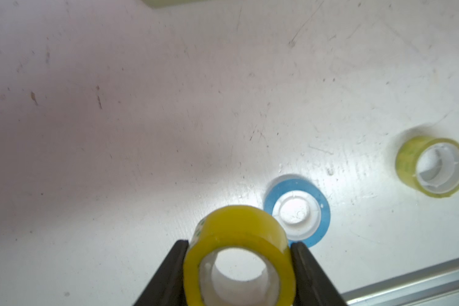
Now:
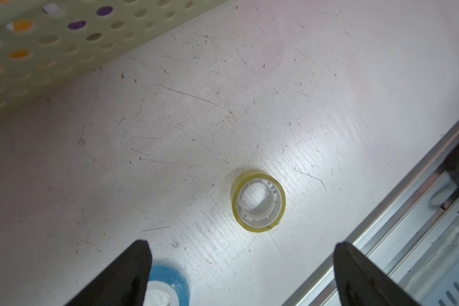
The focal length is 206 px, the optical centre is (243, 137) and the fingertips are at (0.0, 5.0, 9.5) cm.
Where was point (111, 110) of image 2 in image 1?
[327, 24]
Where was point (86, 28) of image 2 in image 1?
out of view
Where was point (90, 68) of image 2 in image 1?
out of view
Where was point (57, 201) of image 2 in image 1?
[252, 88]
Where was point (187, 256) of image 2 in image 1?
[336, 187]
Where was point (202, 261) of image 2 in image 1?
[347, 198]
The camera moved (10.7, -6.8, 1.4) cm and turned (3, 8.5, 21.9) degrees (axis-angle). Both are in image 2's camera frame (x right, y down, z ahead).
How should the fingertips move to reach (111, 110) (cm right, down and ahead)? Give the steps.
Same point in image 1: (327, 24)
Lens distortion: small
Without the rotation = (327, 24) rotated by (-3, -8.5, -21.9) degrees = (250, 25)
Disparity in x = 250 - 111 = 139 px
Pixels from centre = 250 - 243 = 7 px
Depth = (focal length * move right - pixels from centre * move ahead) / disparity = (206 * 10.7 - 7 * 1.4) / 139 = (2204.2 - 9.8) / 139 = 2194.4 / 139 = 15.8 cm
Right of the camera: about -10.2 cm
Down from the camera: about -1.9 cm
From the fingertips = (right, down, depth) - fingertips = (-10.2, -1.9, 15.8) - (0.0, 5.0, 9.5) = (-10.2, -6.9, 6.3) cm
If I closed now, would that point be between the fingertips? no
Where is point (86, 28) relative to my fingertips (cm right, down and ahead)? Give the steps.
Same point in image 1: out of view, so can't triangulate
Depth: about 10.7 cm
Right of the camera: about -8.2 cm
Down from the camera: about -5.3 cm
From the fingertips = (right, down, depth) - fingertips = (-8.2, -5.3, 10.7) - (0.0, 5.0, 9.5) = (-8.2, -10.3, 1.2) cm
If I closed now, would that point be between the fingertips? no
